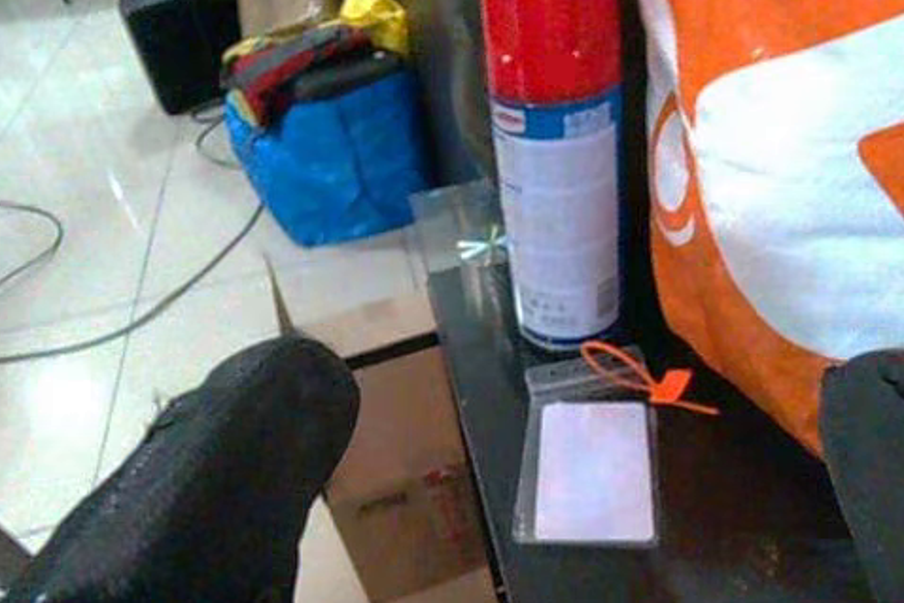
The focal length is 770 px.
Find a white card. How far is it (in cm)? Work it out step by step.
Location: (596, 464)
Opposite edges: (538, 473), (651, 473)
Span in the image = 651 - 538 = 113 px
True span: about 5.2 cm
Distance = focal length * true span / span in the image = 770 * 5.2 / 113 = 35.4 cm
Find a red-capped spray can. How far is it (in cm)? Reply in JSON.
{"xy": [549, 10], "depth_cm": 31.3}
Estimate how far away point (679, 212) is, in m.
0.322
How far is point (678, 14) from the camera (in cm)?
28.0
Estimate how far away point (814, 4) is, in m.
0.230
